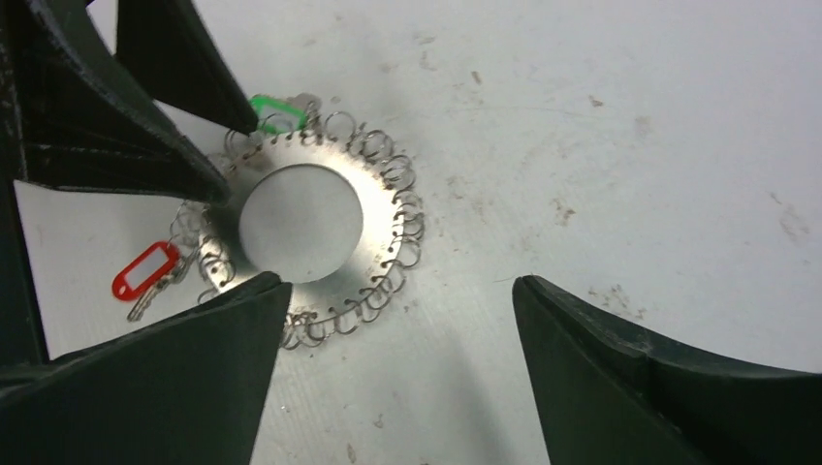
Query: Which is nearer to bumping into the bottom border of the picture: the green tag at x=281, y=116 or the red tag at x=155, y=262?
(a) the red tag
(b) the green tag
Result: (a)
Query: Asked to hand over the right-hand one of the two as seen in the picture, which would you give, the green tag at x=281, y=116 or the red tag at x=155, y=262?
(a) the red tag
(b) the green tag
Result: (b)
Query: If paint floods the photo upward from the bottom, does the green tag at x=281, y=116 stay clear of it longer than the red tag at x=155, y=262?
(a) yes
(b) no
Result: (a)
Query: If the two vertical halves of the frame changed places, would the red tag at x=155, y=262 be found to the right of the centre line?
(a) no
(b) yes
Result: (b)
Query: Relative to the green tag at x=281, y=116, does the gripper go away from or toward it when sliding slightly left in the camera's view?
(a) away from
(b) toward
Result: (b)
